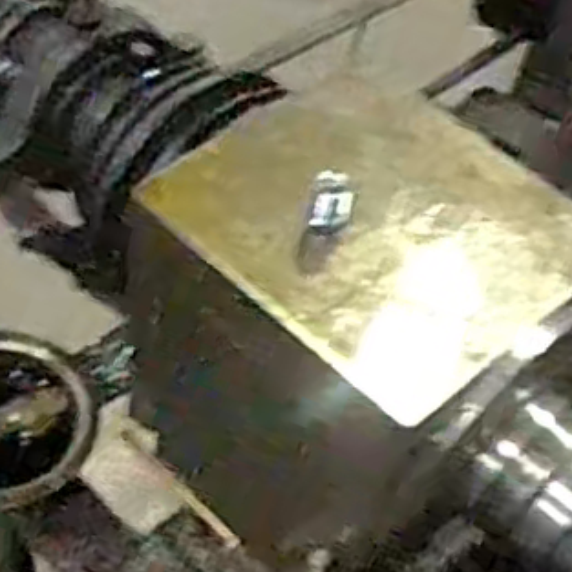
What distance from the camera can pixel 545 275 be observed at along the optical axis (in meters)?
0.503

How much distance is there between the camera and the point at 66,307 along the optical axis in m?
0.714

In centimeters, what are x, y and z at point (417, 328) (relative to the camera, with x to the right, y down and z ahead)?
(5.6, 1.9, 47.9)

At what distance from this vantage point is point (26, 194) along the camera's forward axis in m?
0.626

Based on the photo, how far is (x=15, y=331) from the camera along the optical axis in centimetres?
70.1

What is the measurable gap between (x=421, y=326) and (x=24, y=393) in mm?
340

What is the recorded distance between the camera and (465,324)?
1.585ft

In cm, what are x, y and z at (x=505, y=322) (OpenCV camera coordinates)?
(9.5, 1.7, 48.6)

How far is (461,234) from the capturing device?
51.4 centimetres

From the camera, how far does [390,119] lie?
0.556 metres

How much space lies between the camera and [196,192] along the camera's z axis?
0.508 m

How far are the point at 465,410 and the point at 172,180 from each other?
0.556 ft

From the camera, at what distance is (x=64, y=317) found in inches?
28.18

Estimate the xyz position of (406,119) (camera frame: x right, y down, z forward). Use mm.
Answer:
(58, -81, 557)

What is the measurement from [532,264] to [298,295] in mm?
109

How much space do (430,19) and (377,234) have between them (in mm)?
1031

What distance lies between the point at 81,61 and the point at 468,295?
260 millimetres

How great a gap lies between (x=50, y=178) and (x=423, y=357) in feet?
0.881
